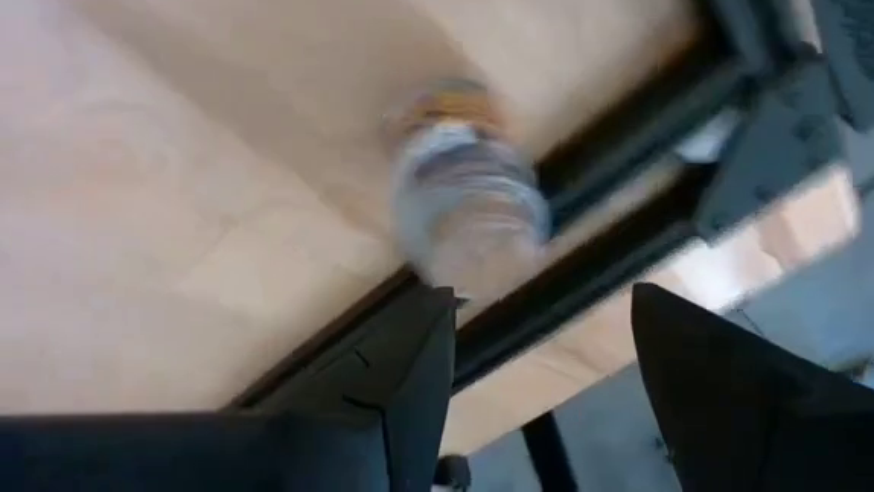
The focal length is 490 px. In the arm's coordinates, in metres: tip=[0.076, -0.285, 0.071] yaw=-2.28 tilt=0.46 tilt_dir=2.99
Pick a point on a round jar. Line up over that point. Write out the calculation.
Round jar: at (463, 194)
Going straight down, the gripper lands at: (487, 184)
Gap right in the image ≈ -0.007 m
Gap up in the image ≈ -0.001 m
Image right, in the arm's axes = (cos(yaw), sin(yaw)) = (cos(-2.28), sin(-2.28)) = (-0.651, -0.759)
Image up, in the arm's axes = (-sin(yaw), cos(yaw)) = (0.759, -0.651)
Move = gap right × image right + gap up × image up = -0.007 × (-0.651, -0.759) + (-0.001) × (0.759, -0.651) = (0.004, 0.006) m
New position = tip + move = (0.076, -0.285) + (0.004, 0.006) = (0.080, -0.279) m
Distance to move = √(0.004² + 0.006²) = 0.007 m
Lined up before moving (within 0.02 m)? 0.007 < 0.02, so yes
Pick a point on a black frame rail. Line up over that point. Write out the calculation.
Black frame rail: at (611, 273)
Going straight down, the gripper lands at: (487, 184)
Gap right in the image ≈ 0.061 m
Gap up in the image ≈ -0.078 m
Image right, in the arm's axes = (cos(yaw), sin(yaw)) = (cos(-2.28), sin(-2.28)) = (-0.651, -0.759)
Image up, in the arm's axes = (-sin(yaw), cos(yaw)) = (0.759, -0.651)
Move = gap right × image right + gap up × image up = 0.061 × (-0.651, -0.759) + (-0.078) × (0.759, -0.651) = (-0.099, 0.004) m
New position = tip + move = (0.076, -0.285) + (-0.099, 0.004) = (-0.023, -0.281) m
Distance to move = √((-0.099)² + 0.004²) = 0.099 m
Lined up before moving (within 0.02 m)? 0.099 ≥ 0.02, so no
